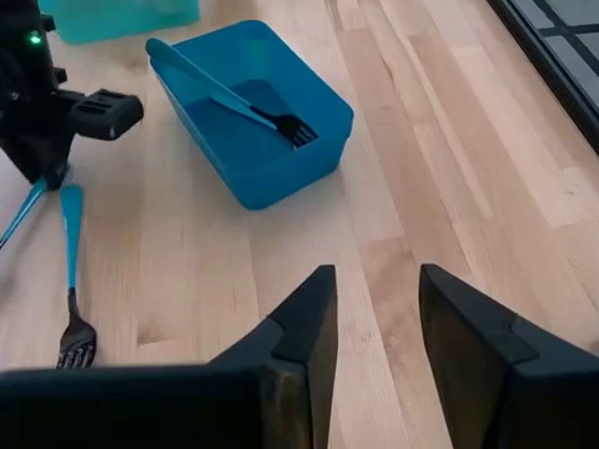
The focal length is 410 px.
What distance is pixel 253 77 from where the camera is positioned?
0.478 meters

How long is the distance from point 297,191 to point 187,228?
4.20 inches

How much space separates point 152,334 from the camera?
0.327 meters

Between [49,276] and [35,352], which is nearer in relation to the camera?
[35,352]

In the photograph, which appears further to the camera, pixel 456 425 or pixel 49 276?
pixel 49 276

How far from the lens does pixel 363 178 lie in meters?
0.401

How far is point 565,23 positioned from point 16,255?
8.360 ft

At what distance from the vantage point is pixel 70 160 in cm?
42.4

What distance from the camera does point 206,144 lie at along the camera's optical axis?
35.7 cm

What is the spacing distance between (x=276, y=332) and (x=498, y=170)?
400mm

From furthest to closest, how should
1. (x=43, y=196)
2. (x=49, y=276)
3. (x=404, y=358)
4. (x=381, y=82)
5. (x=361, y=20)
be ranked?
(x=361, y=20)
(x=381, y=82)
(x=43, y=196)
(x=49, y=276)
(x=404, y=358)

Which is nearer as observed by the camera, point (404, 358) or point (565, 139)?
point (404, 358)

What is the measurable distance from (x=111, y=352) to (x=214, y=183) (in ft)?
0.558

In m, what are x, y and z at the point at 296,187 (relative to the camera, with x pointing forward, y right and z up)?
(0.386, -0.002, 0.035)

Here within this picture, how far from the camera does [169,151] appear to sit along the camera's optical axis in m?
0.426

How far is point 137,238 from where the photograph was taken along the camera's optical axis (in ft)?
1.225

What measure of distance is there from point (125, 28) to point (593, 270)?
1.942 feet

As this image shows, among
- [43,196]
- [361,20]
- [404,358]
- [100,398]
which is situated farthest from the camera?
[361,20]

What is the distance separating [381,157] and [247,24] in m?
0.200

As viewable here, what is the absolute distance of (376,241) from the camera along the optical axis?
36.4cm

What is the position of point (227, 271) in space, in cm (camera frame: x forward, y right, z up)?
(35.3, -6.0, -4.0)

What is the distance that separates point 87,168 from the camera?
41.7 centimetres

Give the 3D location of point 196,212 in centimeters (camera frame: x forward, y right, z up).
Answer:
(38.6, -9.4, 1.1)
